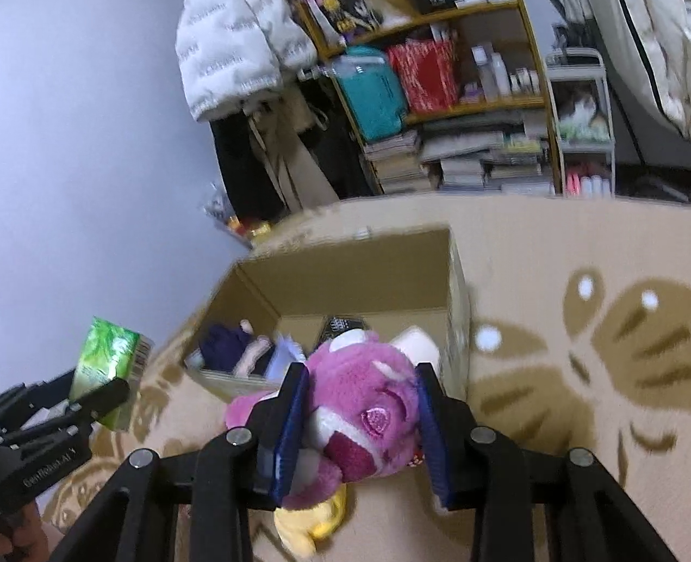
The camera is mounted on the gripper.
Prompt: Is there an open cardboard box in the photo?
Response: Yes, there is one.

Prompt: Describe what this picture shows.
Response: A robot gripper holds a pink stuffed toy in front of an open box on a patterned beige surface, while another gripper at the left holds a green carton and shelves and hanging clothes fill the background.

Prompt: Estimate the distance that separates the spot at pixel (223, 78) and the pink plush bear seen at (362, 405). Reply in plain English.
Response: I'd say 980 mm.

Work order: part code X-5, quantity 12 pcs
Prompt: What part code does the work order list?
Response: The work order lists part code X-5.

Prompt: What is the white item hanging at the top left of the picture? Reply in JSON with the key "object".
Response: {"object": "puffer jacket"}

